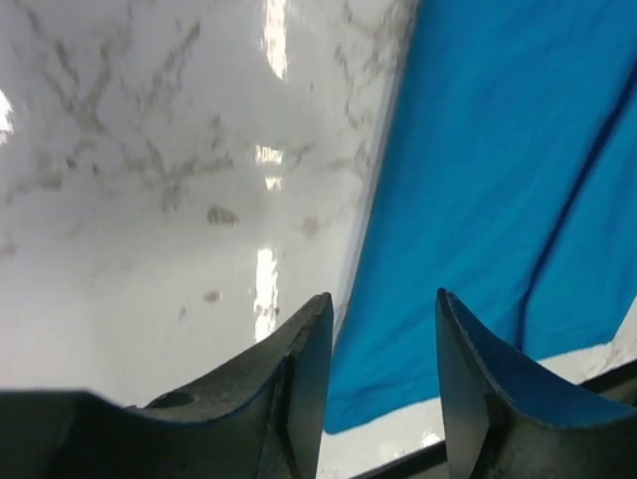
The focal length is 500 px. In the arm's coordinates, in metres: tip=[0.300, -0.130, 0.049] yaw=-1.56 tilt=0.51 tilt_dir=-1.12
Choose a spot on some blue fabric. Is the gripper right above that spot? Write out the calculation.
Blue fabric: at (536, 26)
Where the gripper would land: (329, 227)
Gap right in the image: about 0.076 m
Gap up in the image: about 0.060 m
Image right, in the arm's axes = (cos(yaw), sin(yaw)) = (cos(-1.56), sin(-1.56)) = (0.011, -1.000)
Image up, in the arm's axes = (-sin(yaw), cos(yaw)) = (1.000, 0.011)
Move = gap right * image right + gap up * image up = 0.076 * (0.011, -1.000) + 0.060 * (1.000, 0.011) = (0.061, -0.075) m
Goal = tip + move = (0.300, -0.130) + (0.061, -0.075) = (0.361, -0.205) m
Distance to move = sqrt(0.061^2 + (-0.075)^2) = 0.097 m
Lined up (within 0.02 m)? 0.097 >= 0.02, so no
